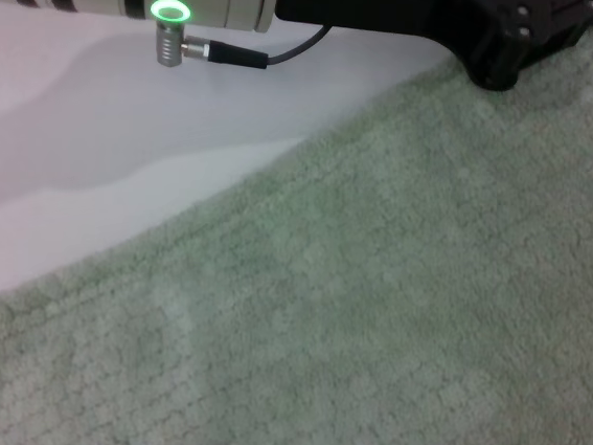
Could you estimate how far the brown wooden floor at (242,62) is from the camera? No brown wooden floor in view
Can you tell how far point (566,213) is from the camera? Around 230 millimetres
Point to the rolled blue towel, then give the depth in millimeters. No rolled blue towel in view
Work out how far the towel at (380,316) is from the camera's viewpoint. Around 228 millimetres
